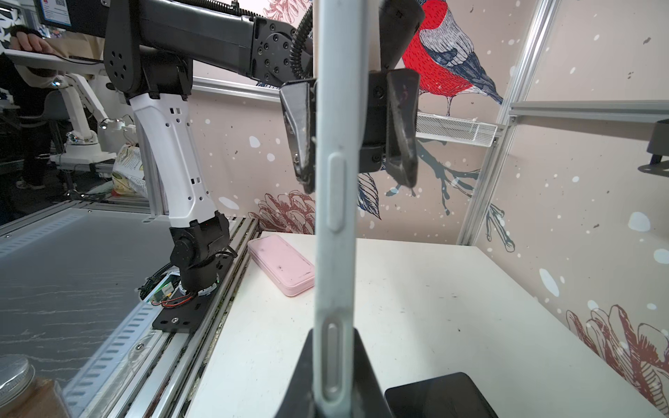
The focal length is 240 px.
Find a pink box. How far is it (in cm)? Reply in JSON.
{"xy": [284, 264], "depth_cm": 53.7}
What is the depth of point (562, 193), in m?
0.56
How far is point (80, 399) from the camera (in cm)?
29.4
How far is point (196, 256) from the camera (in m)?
0.41
